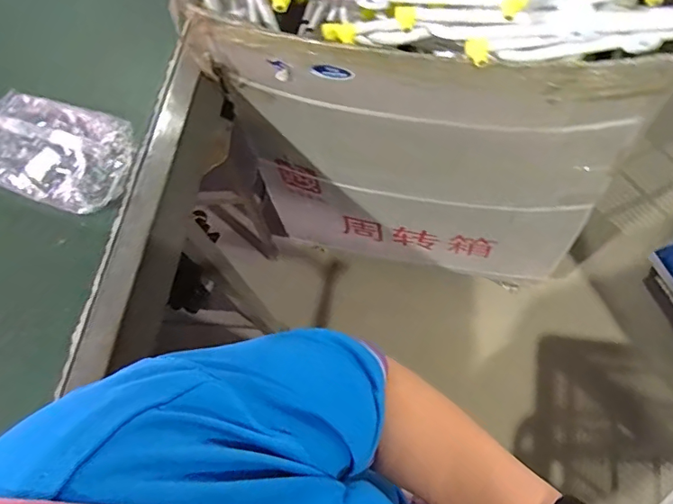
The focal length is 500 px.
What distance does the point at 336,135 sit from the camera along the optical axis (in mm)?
988

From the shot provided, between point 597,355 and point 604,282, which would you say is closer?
point 597,355

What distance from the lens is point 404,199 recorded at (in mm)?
1117

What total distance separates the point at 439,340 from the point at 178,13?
117.1 centimetres

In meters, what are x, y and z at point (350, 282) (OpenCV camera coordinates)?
(0.053, 0.100, 1.687)

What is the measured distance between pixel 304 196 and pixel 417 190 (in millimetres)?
301

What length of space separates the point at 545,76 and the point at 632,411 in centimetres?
113.8

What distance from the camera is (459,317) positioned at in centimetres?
156.1

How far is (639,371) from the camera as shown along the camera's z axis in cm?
144.9

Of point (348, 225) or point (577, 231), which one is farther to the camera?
point (348, 225)

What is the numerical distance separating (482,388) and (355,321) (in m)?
0.466

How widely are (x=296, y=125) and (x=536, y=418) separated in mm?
1049

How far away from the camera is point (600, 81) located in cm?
66.0

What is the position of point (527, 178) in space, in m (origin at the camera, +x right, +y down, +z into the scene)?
(0.390, -0.150, 0.988)

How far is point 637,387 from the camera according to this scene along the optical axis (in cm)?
142.7

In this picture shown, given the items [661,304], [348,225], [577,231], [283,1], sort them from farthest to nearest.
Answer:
[661,304], [348,225], [577,231], [283,1]

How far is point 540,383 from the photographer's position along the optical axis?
1418 millimetres

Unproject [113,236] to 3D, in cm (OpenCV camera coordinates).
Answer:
(-31.5, -2.3, 75.7)

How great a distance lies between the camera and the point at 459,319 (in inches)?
61.52

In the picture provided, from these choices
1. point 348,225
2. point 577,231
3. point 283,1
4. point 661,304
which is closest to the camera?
point 283,1

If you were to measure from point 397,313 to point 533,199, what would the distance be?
0.742 m

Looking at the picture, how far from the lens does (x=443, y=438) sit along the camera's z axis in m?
0.348

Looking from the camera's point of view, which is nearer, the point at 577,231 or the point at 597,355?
the point at 577,231
